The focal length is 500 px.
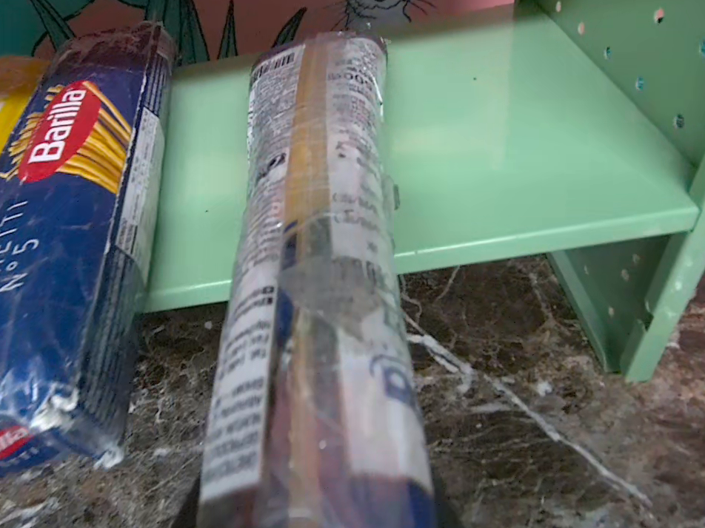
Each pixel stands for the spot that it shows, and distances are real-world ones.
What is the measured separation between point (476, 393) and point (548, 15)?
0.22m

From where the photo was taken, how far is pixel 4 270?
0.508 ft

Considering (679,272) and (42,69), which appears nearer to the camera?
(679,272)

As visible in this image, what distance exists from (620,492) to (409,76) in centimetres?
22.0

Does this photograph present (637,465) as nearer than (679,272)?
No

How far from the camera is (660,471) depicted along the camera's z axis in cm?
26.3

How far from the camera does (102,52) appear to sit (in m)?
0.27

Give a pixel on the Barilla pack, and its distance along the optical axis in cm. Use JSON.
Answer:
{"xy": [49, 261], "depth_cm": 15.8}

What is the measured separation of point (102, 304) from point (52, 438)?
0.04 m

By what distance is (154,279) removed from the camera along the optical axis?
204 mm

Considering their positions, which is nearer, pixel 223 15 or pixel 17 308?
pixel 17 308

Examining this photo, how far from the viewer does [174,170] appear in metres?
0.25

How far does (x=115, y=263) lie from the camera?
0.17 meters

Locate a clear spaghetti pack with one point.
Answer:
[312,267]

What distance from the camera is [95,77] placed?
242 millimetres

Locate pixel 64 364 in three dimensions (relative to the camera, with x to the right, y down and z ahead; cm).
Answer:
(-8.0, 2.5, 13.7)

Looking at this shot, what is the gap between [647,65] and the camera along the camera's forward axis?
0.730ft

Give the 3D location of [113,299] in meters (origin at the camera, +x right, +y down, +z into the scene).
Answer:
(-0.081, 0.010, 0.165)

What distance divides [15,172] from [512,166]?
21.1cm
